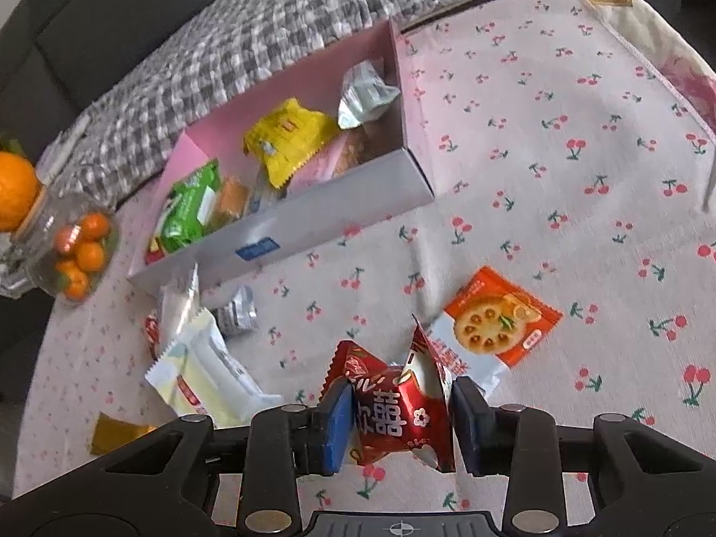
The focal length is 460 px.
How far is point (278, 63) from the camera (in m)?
0.413
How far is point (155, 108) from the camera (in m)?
0.467
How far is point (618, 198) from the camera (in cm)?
21.9
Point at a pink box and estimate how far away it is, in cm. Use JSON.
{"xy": [394, 182], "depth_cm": 26.2}
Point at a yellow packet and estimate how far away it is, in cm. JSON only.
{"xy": [292, 133], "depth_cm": 30.6}
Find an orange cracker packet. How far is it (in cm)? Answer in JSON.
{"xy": [492, 323], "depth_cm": 20.7}
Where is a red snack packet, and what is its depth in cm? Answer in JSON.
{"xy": [400, 403], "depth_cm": 11.6}
